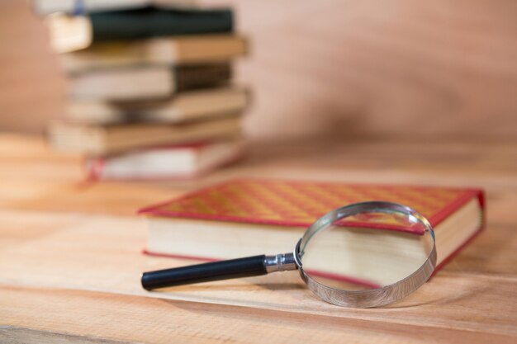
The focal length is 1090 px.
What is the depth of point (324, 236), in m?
0.67
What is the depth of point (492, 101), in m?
1.23
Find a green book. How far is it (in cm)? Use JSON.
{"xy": [135, 25], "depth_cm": 103.4}
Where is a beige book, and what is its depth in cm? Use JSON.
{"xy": [136, 134], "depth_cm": 106.0}
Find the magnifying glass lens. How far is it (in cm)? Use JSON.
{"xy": [367, 249], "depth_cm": 66.2}
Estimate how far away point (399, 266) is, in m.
0.65
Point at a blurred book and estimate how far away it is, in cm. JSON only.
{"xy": [296, 211], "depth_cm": 70.9}
